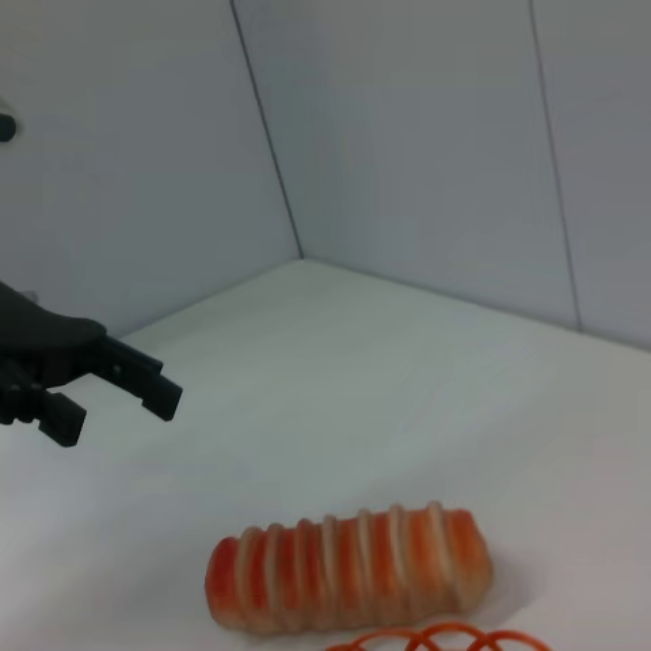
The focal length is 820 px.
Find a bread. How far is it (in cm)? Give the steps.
Pixel: (349, 568)
Endpoints: (207, 595), (488, 552)
Apparent span = √((488 − 207)² + (595 − 552)²) = 284 px
Physical span ≈ 14.3 cm
Distance = focal length × physical span / apparent span = 820 × 14.3 / 284 = 41.3 cm
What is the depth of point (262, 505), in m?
0.542
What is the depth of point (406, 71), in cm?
67.0
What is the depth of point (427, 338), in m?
0.689
